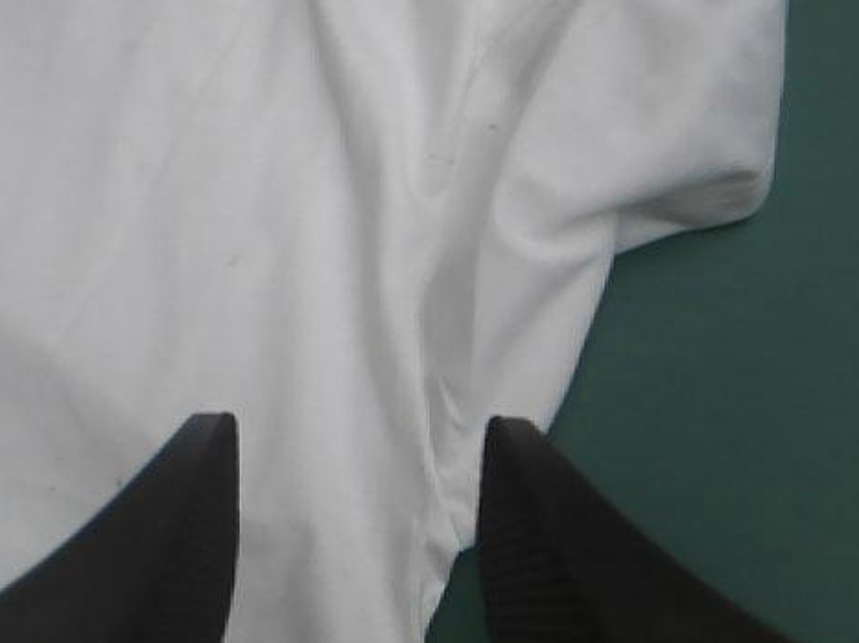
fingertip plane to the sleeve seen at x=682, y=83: 17.0 cm.
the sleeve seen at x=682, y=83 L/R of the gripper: Right.
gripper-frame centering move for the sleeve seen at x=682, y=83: 9.8 cm right / 2.0 cm up.
